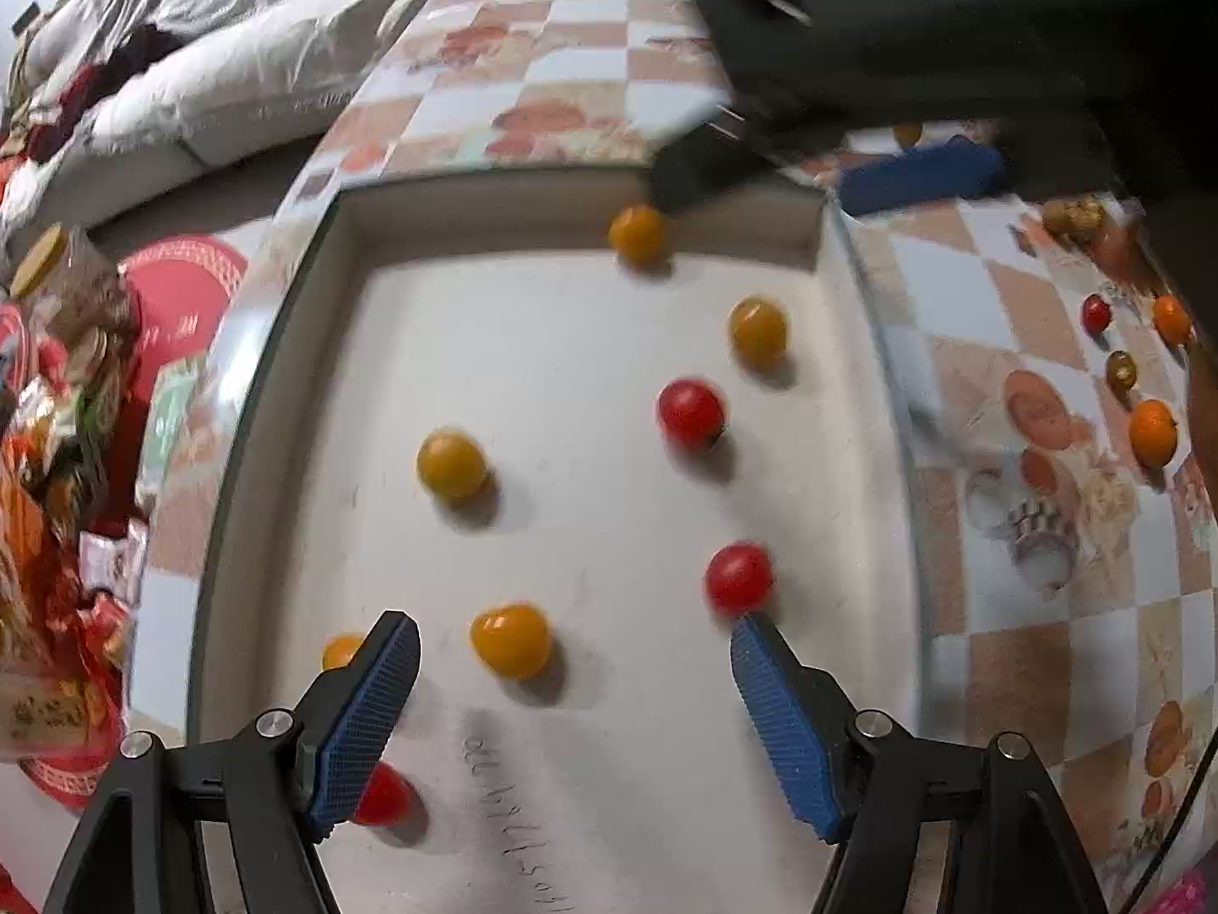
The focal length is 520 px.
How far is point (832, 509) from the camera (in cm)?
15.7
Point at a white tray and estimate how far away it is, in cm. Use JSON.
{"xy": [473, 301], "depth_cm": 19.4}
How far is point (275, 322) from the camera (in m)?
0.16
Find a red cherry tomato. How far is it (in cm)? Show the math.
Pixel: (688, 405)
Edges: (691, 378), (691, 448)
Apparent size = 448 − 378 = 70 px
Physical size ≈ 2.1 cm
Depth = focal length × physical size / apparent size = 520 × 2.1 / 70 = 15.6 cm
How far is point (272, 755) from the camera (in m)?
0.07
